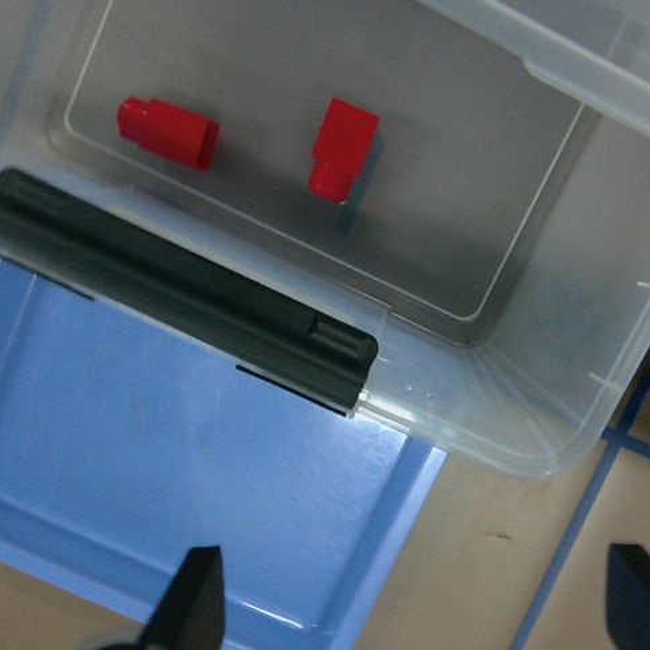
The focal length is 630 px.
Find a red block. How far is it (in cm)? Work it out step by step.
Position in the image: (178, 134)
Opposite edges: (158, 155), (175, 105)
Apparent size = sqrt((175 - 158)^2 + (155 - 105)^2) = 53 px
Actual size: about 3.2 cm
Distance = focal length * actual size / apparent size = 630 * 3.2 / 53 = 38.0 cm
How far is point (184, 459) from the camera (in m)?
0.448
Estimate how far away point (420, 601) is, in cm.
46.5
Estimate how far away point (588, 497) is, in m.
0.453
